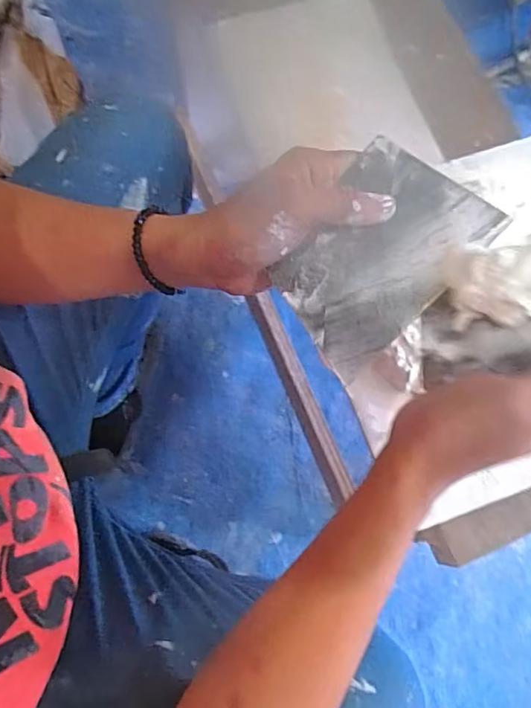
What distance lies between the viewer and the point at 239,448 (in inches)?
34.53

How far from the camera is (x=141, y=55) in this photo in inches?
42.26

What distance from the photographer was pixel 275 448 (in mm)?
877

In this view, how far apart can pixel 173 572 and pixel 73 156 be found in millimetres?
386

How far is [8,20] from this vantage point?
2.593 feet

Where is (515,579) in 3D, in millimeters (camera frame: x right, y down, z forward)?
(390, 355, 809)

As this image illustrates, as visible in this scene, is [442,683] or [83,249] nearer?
[83,249]

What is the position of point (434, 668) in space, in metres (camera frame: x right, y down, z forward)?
(0.253, 0.473, 0.769)

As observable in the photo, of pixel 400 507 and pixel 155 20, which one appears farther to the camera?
pixel 155 20

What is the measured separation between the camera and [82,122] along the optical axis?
0.520m

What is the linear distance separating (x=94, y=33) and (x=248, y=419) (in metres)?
0.789

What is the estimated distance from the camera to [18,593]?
36.3cm

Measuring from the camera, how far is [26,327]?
0.513m

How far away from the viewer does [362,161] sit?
35.5 centimetres

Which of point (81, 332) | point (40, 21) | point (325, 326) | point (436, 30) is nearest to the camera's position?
point (325, 326)

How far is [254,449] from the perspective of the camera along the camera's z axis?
0.878 metres

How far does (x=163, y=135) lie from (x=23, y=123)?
390 mm

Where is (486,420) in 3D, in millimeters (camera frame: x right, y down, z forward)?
(115, 36, 276)

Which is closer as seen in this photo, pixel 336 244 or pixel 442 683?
pixel 336 244

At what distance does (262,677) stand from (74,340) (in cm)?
36.0

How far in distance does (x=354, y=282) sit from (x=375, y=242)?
2.9 centimetres

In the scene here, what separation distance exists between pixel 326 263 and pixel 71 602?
306mm

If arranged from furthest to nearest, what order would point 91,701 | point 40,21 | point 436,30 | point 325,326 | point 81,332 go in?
1. point 40,21
2. point 436,30
3. point 81,332
4. point 91,701
5. point 325,326
